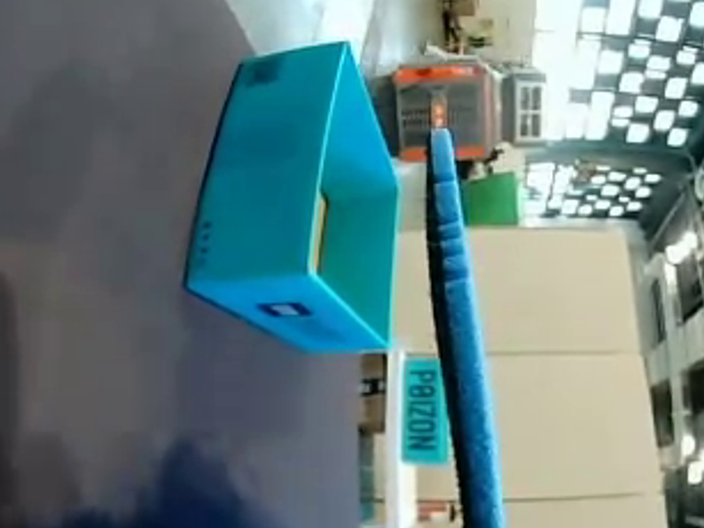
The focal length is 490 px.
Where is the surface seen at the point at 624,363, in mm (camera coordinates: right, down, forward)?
(1416, 494, 2203)

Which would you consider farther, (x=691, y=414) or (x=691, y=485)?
(x=691, y=414)

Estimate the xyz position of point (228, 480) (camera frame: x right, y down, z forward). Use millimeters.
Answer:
(-156, 236, 512)

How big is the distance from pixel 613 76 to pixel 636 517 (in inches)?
302.69

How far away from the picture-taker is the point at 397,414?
5.749ft

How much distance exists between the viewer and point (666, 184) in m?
7.835

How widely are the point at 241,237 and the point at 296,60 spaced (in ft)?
0.750

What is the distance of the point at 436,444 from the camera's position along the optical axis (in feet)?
5.583

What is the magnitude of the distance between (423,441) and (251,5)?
2.190 meters

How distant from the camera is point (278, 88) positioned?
539 millimetres

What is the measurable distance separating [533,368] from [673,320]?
698.9 centimetres

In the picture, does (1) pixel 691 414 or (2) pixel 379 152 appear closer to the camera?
(2) pixel 379 152

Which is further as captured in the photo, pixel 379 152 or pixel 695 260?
pixel 695 260

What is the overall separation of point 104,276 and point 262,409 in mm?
325

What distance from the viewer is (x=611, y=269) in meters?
2.519

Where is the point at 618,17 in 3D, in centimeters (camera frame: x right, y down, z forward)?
(379.1, -425.1, 628.5)

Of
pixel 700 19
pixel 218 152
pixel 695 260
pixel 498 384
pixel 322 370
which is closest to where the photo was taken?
pixel 218 152

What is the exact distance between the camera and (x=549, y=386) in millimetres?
2254

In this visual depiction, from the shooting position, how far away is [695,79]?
6.554m

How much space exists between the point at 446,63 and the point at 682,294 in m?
6.912

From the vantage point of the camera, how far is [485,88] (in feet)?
11.230

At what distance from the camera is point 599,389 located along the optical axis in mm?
2168

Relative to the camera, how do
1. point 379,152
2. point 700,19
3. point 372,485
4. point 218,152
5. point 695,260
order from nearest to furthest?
point 218,152 < point 379,152 < point 372,485 < point 700,19 < point 695,260
